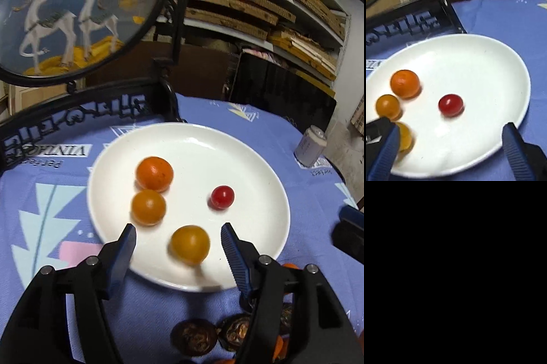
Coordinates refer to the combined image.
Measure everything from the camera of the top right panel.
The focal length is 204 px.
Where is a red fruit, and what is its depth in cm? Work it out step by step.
Position in the image: (450, 104)
Opposite edges: (439, 109), (463, 102)
Apparent span = √((463 - 439)² + (109 - 102)²) = 25 px
Real span ≈ 3.1 cm
Depth = focal length · real span / apparent span = 204 · 3.1 / 25 = 25.3 cm
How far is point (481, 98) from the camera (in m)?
0.275
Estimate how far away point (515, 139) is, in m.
0.097
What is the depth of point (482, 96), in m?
0.276
